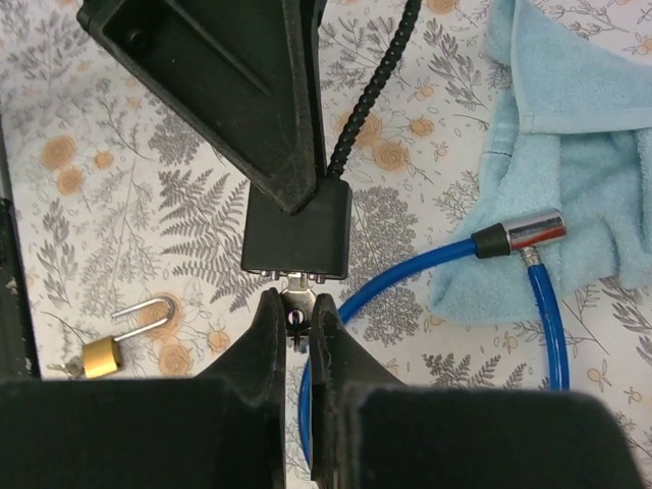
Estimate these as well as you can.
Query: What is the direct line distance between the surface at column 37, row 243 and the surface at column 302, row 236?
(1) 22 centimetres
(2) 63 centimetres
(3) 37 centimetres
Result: (3) 37 centimetres
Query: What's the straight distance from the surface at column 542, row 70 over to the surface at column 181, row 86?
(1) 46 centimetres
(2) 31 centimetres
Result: (2) 31 centimetres
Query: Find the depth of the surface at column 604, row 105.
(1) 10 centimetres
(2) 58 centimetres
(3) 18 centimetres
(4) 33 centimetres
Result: (4) 33 centimetres
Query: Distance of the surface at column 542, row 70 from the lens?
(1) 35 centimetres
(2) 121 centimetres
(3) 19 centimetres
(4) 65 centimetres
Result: (1) 35 centimetres
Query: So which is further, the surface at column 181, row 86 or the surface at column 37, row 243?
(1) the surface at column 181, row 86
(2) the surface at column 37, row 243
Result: (2) the surface at column 37, row 243
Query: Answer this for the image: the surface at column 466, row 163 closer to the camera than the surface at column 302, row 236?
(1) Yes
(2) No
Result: (2) No
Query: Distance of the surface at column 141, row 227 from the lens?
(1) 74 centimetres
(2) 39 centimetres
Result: (2) 39 centimetres
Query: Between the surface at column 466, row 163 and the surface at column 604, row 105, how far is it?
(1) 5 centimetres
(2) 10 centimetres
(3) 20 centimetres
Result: (2) 10 centimetres
